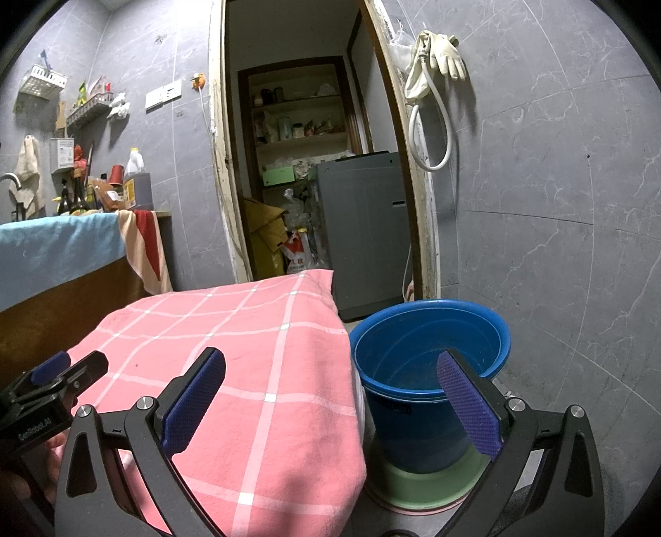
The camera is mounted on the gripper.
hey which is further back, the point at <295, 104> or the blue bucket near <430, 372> Looking at the point at <295, 104> and the blue bucket near <430, 372>, the one further back is the point at <295, 104>.
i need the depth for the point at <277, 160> The range from the camera to the point at <277, 160> is 1953 millimetres.
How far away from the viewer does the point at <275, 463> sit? Looking through the camera, the point at <275, 463> is about 142 millimetres away.
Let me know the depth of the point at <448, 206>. The point at <448, 206> is at a depth of 874 millimetres.
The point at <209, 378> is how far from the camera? The point at <209, 378> is at a depth of 93 millimetres.
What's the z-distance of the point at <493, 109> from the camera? The z-distance from the camera to the point at <493, 109> is 498 millimetres.
